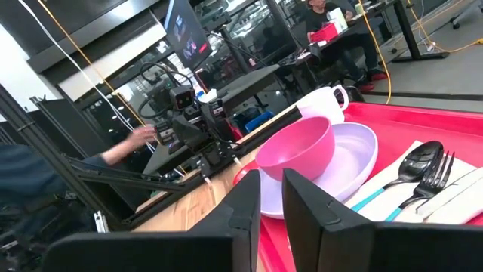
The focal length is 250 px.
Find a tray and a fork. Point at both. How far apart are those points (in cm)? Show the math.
Tray: pixel (401, 125), depth ~ 44.4 cm
Fork: pixel (432, 185), depth ~ 29.3 cm
Gap in the image plane ~ 10.1 cm
Depth gap = 44.4 - 29.3 = 15.1 cm
Straight-line distance = sqrt(gap in the image plane**2 + depth gap**2) = sqrt(10.1**2 + 15.1**2) = 18.2 cm
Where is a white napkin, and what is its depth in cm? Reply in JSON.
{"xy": [379, 208], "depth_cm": 30.7}
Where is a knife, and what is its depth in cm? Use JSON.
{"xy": [426, 211], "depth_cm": 26.9}
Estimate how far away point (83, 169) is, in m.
0.71
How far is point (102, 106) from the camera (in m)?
3.27
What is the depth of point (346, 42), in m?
2.92
